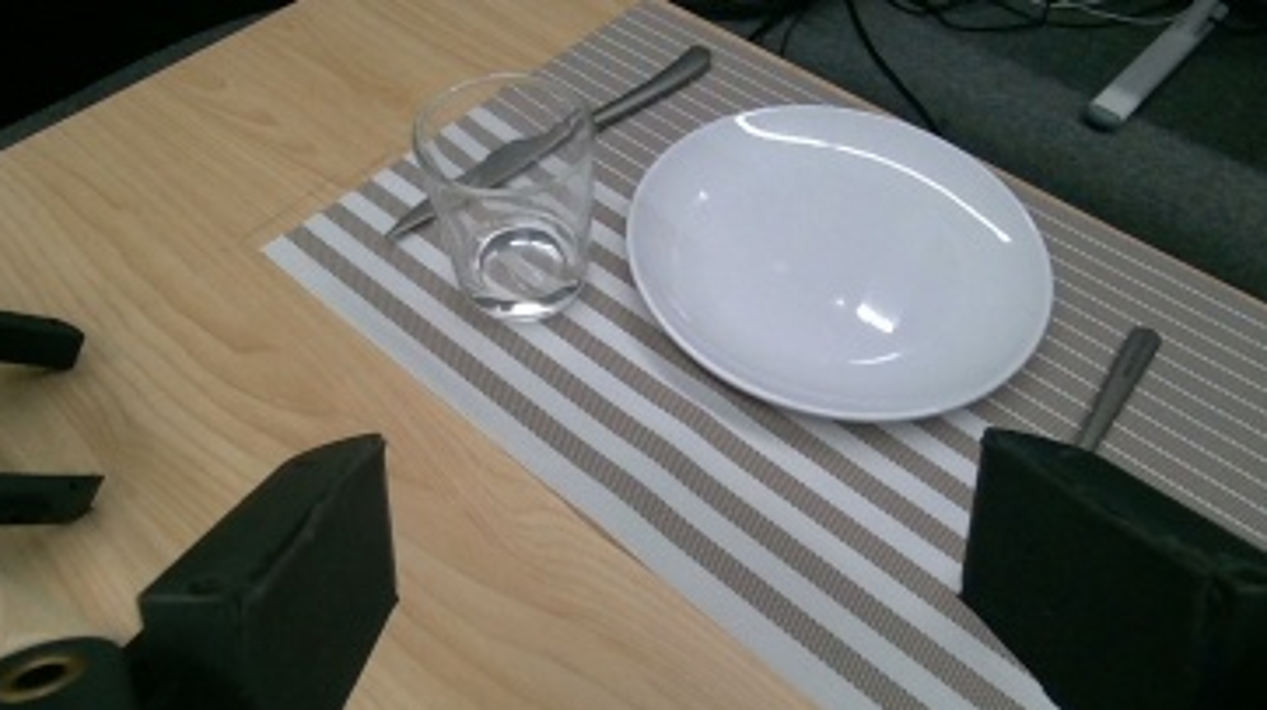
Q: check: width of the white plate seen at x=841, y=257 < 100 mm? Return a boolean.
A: false
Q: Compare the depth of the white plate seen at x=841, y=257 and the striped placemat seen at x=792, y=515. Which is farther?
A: the white plate
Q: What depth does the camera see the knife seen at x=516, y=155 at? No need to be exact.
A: 345 mm
